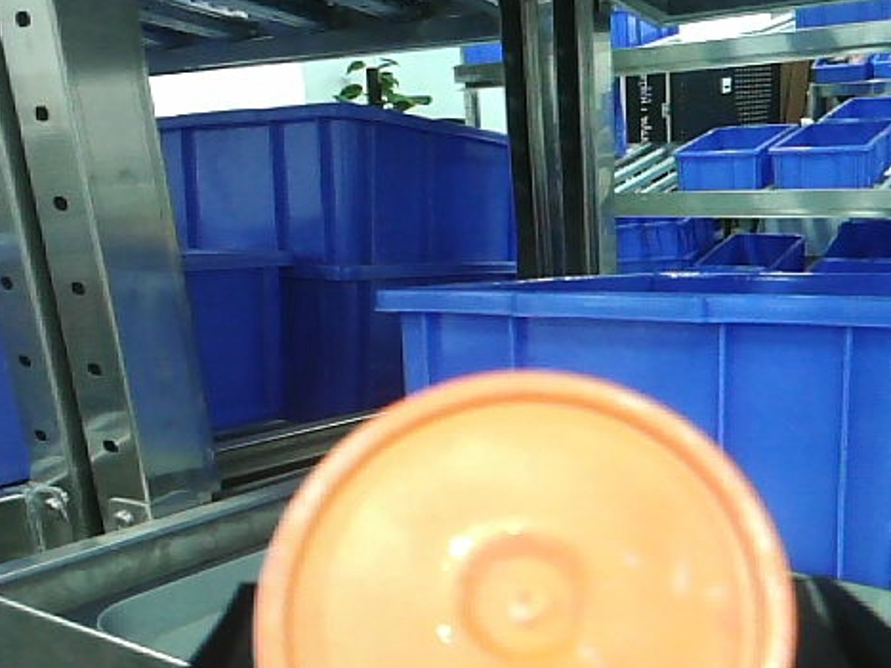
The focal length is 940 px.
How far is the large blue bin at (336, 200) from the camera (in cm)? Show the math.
Actual size ≈ 16.4 cm
Edges: (336, 104), (336, 264)
Size in the image = 264 - 104 = 160 px
Distance from the camera = focal length * actual size / size in the image = 940 * 16.4 / 160 = 96.3 cm
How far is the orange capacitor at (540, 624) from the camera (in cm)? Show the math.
Actual size ≈ 5.1 cm
Edges: (256, 624), (794, 624)
Size in the image = 794 - 256 = 538 px
Distance from the camera = focal length * actual size / size in the image = 940 * 5.1 / 538 = 8.9 cm
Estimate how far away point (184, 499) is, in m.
0.617
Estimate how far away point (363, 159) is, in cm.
98.0
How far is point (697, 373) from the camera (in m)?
0.550
